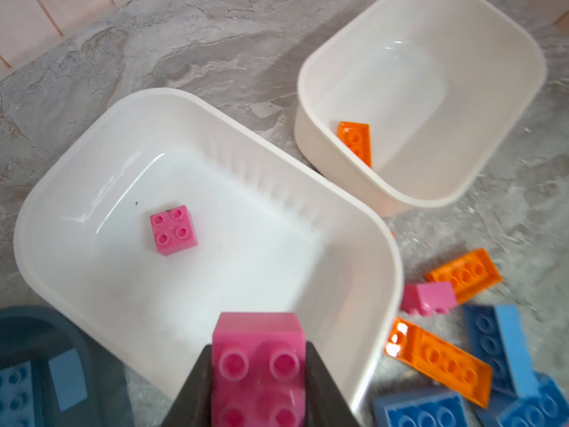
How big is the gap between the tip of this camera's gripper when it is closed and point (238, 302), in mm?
119

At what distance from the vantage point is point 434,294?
21.3 cm

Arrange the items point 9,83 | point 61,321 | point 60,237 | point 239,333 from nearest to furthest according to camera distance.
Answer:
point 239,333
point 61,321
point 60,237
point 9,83

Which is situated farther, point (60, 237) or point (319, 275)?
point (319, 275)

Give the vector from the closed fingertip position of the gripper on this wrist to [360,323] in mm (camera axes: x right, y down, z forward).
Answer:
(66, 21, 87)

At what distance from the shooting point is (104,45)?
0.842ft

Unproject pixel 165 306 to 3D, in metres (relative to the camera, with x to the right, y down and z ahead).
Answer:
(-0.101, 0.073, 0.190)

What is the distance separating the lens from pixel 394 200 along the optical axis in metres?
0.196

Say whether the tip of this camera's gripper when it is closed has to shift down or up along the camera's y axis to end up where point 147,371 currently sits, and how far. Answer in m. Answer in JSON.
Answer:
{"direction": "down", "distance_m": 0.031}

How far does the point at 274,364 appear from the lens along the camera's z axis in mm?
78

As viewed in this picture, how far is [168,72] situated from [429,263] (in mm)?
339

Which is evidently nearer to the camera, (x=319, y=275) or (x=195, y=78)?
(x=319, y=275)

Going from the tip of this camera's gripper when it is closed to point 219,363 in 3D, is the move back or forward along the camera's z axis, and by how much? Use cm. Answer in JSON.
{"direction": "back", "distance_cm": 1.8}

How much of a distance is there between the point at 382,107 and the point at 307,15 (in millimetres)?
155

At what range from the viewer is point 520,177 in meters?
0.311

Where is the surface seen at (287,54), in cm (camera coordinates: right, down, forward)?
(0.1, -18.2, 30.2)

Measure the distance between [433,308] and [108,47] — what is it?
16.18 inches

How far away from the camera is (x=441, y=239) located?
26.7cm

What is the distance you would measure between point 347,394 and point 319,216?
120mm

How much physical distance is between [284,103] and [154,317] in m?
0.243

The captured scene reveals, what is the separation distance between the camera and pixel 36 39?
25.7 cm

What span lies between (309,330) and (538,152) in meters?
0.347

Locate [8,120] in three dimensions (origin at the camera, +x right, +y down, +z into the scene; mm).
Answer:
(-278, -88, 212)

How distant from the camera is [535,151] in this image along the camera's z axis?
0.328 metres

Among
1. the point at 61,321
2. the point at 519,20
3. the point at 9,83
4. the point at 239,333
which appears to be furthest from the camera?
the point at 519,20

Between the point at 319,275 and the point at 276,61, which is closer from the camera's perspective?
the point at 319,275

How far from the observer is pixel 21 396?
14.6cm
